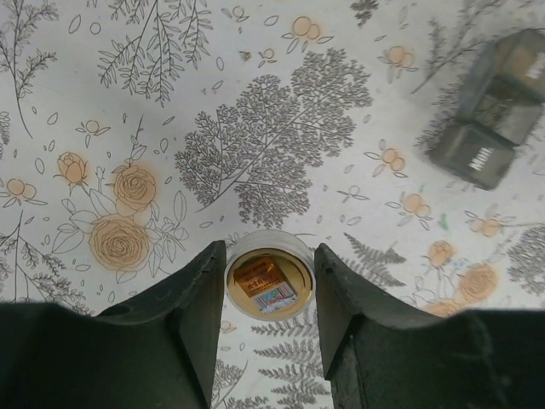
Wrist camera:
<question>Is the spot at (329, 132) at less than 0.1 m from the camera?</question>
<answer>No</answer>
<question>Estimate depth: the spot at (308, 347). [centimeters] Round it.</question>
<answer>Close to 7 cm.</answer>
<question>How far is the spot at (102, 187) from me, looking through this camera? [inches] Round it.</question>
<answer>Maybe 8 in.</answer>
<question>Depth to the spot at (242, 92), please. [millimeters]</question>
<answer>Its depth is about 201 mm.</answer>
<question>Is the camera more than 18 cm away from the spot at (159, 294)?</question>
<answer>No</answer>
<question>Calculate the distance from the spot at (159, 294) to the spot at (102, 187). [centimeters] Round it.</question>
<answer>Close to 16 cm.</answer>
